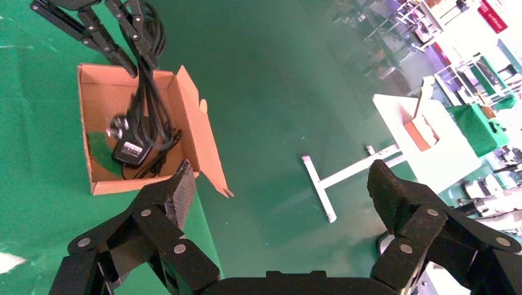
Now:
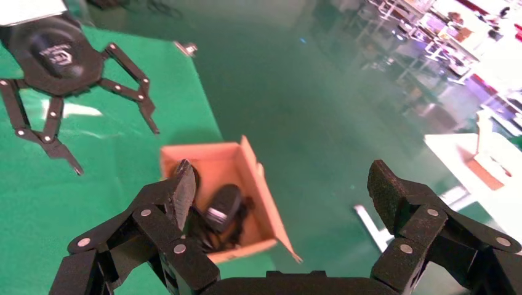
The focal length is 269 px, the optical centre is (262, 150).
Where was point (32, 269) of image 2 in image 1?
out of view
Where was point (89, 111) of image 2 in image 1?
out of view
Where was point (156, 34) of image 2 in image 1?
out of view
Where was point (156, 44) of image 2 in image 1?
out of view
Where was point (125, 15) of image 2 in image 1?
out of view
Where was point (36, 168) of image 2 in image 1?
out of view
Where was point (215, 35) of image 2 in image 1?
out of view
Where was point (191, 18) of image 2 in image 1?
out of view
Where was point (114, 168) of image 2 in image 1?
[18, 84]
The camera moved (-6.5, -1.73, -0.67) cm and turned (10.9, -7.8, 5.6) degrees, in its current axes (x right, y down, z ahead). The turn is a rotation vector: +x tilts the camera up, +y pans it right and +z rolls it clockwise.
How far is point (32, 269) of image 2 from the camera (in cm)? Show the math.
In image 1: out of view, so can't triangulate
Estimated depth ~ 38.4 cm
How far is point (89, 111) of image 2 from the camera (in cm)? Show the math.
In image 1: out of view, so can't triangulate
Estimated depth ~ 59.0 cm
